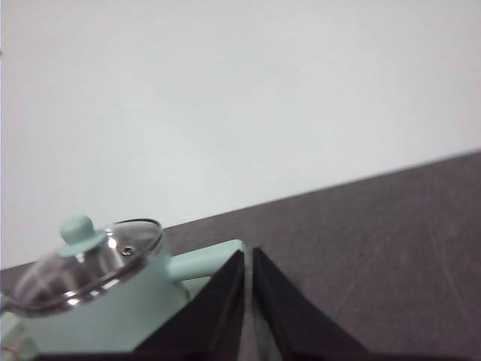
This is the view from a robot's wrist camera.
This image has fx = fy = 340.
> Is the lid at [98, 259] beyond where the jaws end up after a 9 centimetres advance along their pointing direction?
Yes
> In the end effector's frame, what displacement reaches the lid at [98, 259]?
5.7 inches left / 4.8 inches down / 7.0 inches forward
